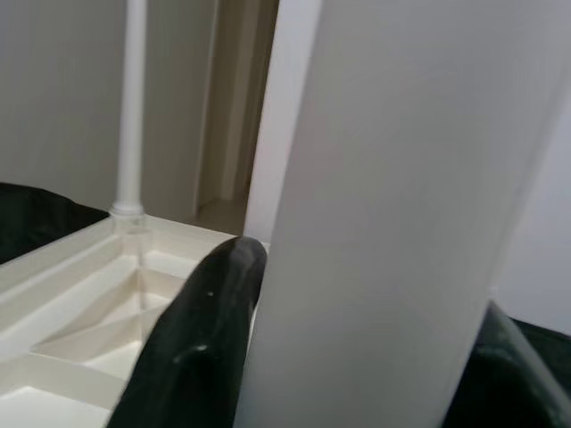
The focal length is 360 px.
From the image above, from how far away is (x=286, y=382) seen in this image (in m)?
0.061

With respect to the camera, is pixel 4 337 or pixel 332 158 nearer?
pixel 332 158

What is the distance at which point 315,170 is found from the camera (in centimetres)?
5.6

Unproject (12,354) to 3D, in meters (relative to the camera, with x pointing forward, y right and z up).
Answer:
(0.292, -0.223, -0.118)

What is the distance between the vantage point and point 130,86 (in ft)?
1.663

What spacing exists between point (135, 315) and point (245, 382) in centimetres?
31.8

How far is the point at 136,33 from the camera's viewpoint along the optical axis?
0.481 meters

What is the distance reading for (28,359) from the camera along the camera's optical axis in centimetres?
28.4

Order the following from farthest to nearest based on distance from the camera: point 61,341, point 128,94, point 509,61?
1. point 128,94
2. point 61,341
3. point 509,61

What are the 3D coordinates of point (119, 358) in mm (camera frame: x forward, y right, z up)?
(312, -145, -130)

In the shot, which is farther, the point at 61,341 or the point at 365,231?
the point at 61,341

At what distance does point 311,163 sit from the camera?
0.182 ft

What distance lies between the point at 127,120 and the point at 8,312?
297 millimetres

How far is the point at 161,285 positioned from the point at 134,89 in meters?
0.285

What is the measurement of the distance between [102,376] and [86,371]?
13 mm

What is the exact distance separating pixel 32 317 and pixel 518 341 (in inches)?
16.47

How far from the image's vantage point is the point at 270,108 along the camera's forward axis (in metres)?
0.530

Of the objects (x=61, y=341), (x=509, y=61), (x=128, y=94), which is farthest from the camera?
(x=128, y=94)

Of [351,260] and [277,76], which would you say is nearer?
[351,260]

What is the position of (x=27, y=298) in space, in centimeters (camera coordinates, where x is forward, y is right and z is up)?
(36.5, -26.4, -9.1)

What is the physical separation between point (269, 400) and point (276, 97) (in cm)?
50.3

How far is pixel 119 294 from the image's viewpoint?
39.3 cm

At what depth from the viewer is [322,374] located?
0.060 meters
